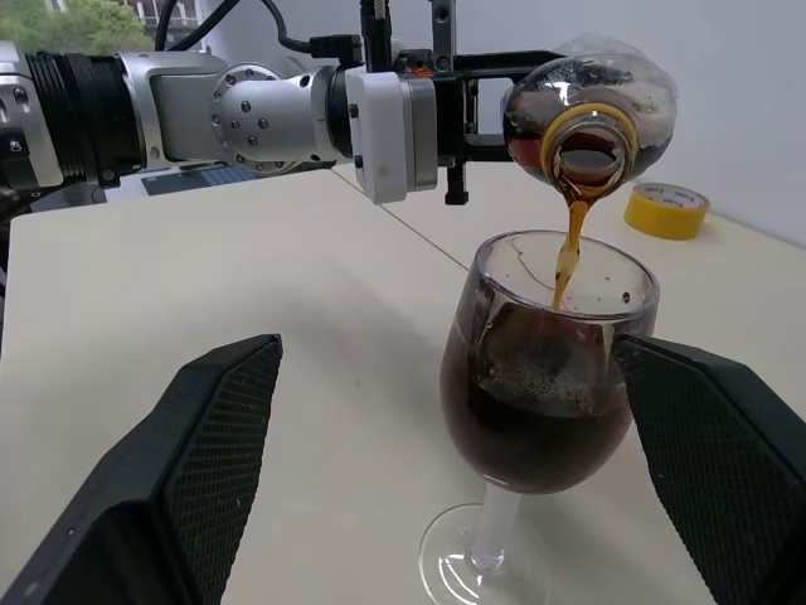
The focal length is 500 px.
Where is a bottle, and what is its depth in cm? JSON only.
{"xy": [588, 119], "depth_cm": 16.5}
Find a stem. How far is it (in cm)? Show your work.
Position in the image: (499, 509)
Endpoints: (480, 525), (511, 533)
Span in the image = √((511 − 480)² + (533 − 525)²) = 32 px
True span ≈ 1.6 cm
Depth = focal length × true span / span in the image = 500 × 1.6 / 32 = 25.0 cm
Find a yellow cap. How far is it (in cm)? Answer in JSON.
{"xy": [664, 211], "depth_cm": 56.5}
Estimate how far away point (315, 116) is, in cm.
25.4
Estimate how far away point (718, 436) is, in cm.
7.1
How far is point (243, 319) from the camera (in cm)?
41.4
